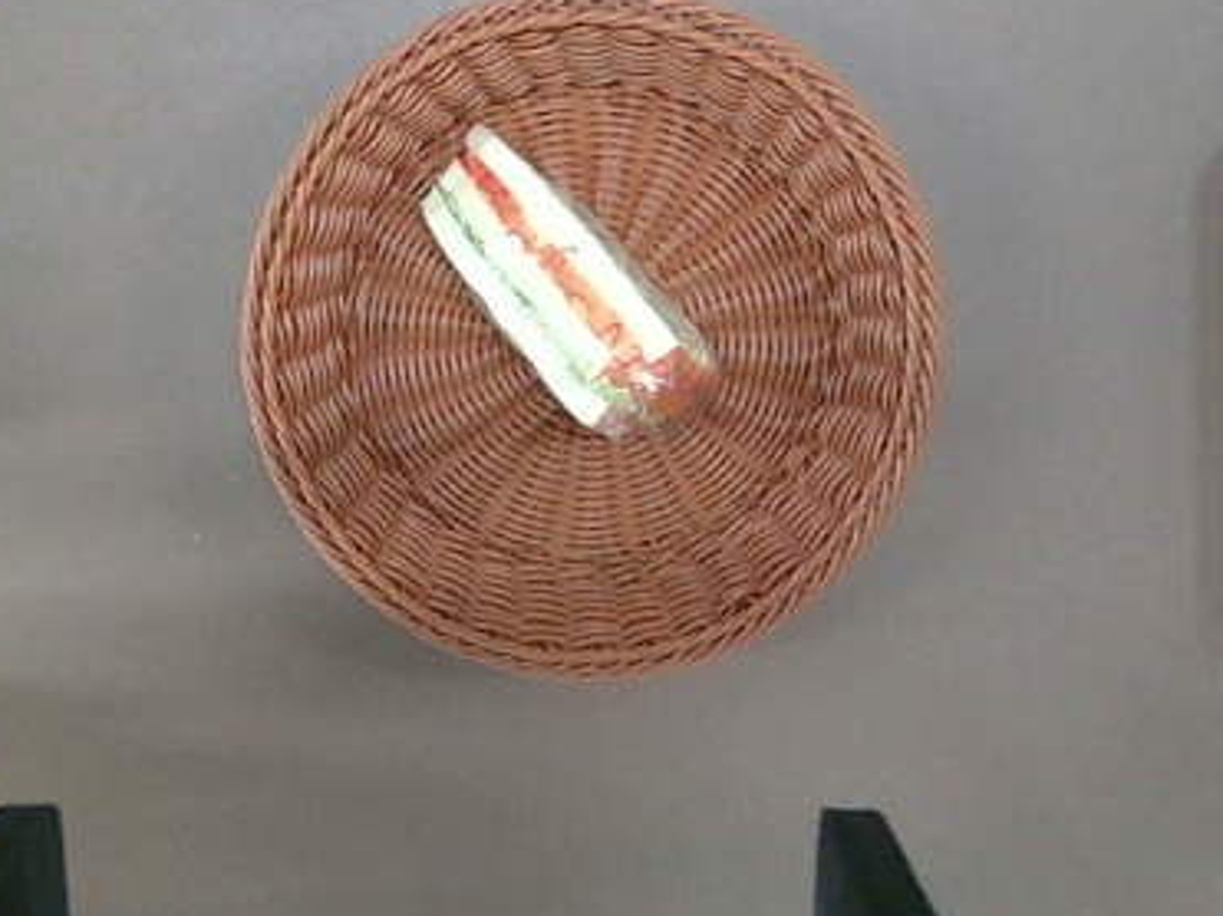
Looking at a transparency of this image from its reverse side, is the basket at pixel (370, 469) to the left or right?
Right

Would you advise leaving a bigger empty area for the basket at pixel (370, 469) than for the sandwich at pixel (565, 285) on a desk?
Yes

